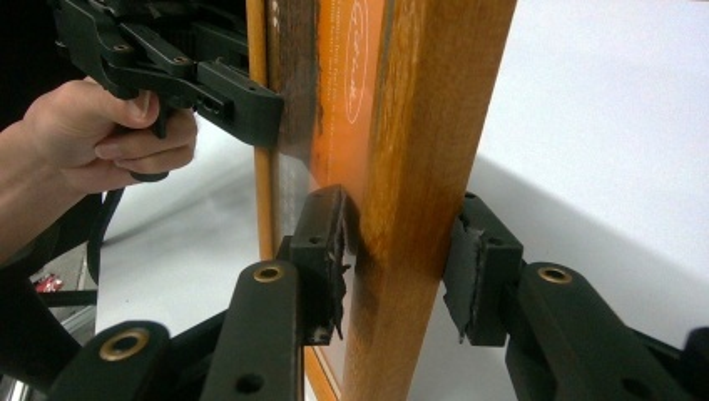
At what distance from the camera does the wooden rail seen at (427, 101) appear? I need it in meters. About 0.065 m
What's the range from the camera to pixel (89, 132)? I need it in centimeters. About 19.9 cm
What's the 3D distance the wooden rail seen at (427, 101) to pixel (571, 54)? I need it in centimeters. About 29.8 cm
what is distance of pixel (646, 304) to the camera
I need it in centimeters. About 14.9 cm
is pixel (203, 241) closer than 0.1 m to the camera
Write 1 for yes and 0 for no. 0
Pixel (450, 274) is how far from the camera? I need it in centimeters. About 8.6 cm
